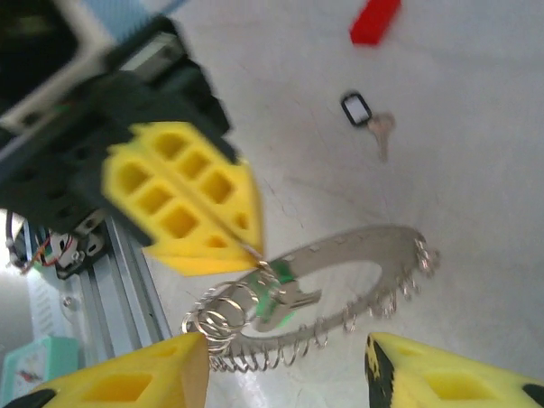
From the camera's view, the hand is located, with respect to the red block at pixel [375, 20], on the left.
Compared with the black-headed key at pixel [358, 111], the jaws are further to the left in the image.
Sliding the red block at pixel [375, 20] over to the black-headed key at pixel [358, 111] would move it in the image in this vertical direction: down.
